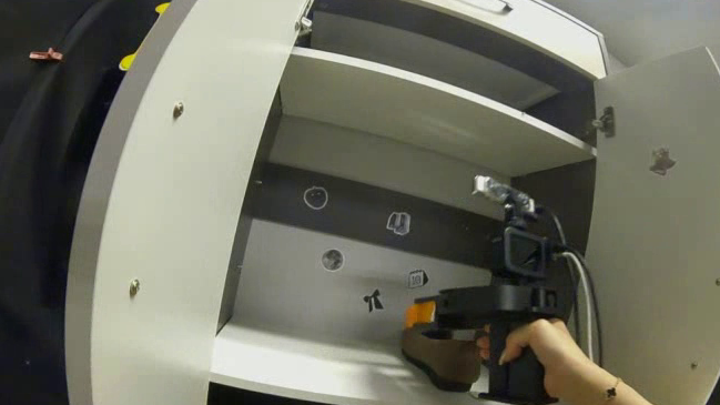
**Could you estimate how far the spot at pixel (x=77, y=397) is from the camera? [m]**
About 0.098 metres from the camera.

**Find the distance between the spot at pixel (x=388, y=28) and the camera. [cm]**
I'd estimate 55.8 centimetres.

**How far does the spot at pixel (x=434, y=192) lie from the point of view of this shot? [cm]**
The depth is 68.4 centimetres.

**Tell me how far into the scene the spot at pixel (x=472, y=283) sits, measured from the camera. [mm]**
Roughly 674 millimetres from the viewpoint.

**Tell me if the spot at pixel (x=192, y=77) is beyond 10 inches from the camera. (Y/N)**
N

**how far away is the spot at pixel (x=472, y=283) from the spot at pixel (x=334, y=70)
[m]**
Somewhere around 0.513 metres.

